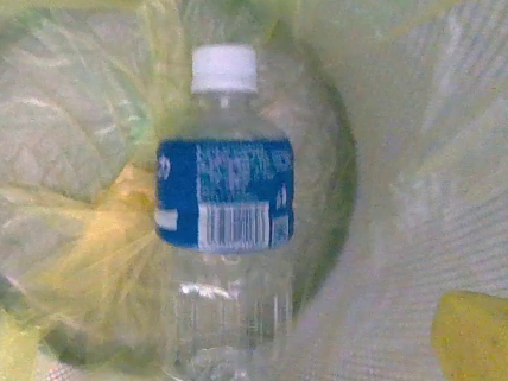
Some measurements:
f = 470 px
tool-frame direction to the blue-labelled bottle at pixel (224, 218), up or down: down
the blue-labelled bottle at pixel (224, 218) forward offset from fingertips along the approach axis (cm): 9.1
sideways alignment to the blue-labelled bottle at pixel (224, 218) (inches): right 0.4
